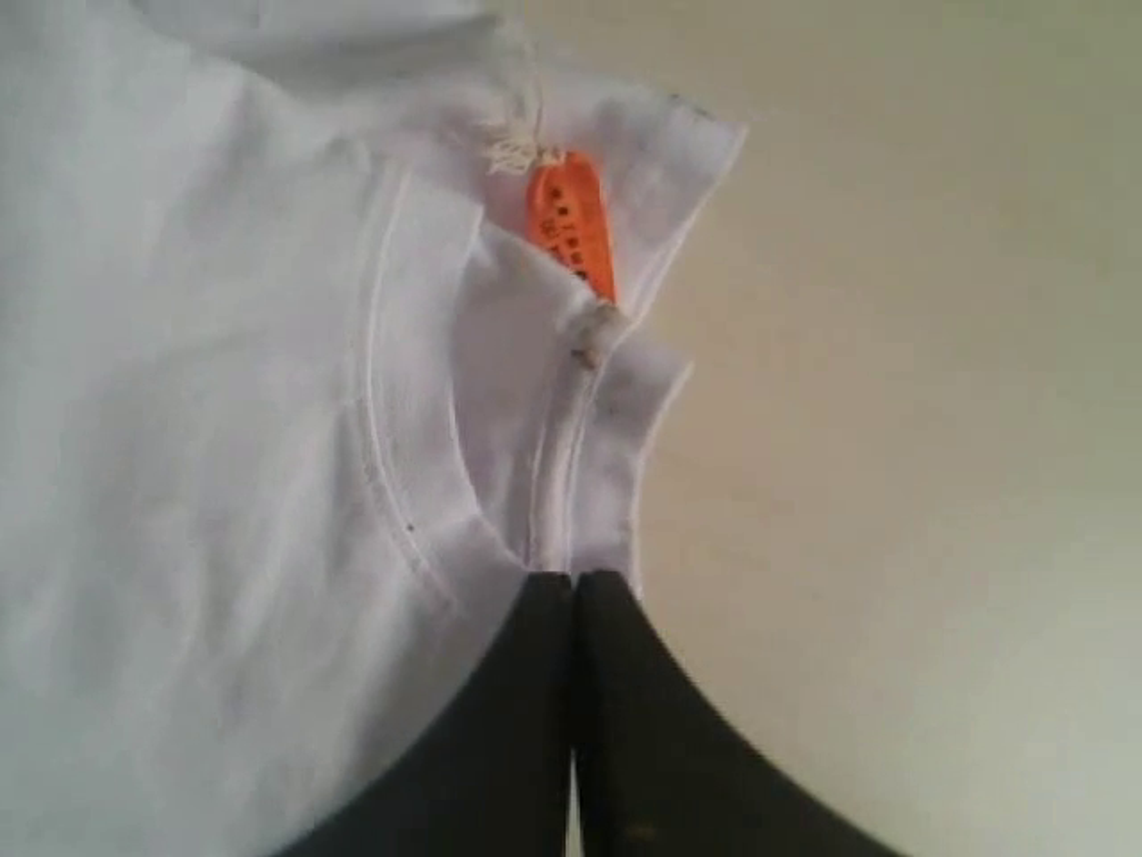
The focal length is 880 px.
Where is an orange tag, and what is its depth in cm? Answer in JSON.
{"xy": [568, 227], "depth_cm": 21.4}
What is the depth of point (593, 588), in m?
0.110
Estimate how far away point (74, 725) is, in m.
0.191
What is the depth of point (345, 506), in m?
0.204
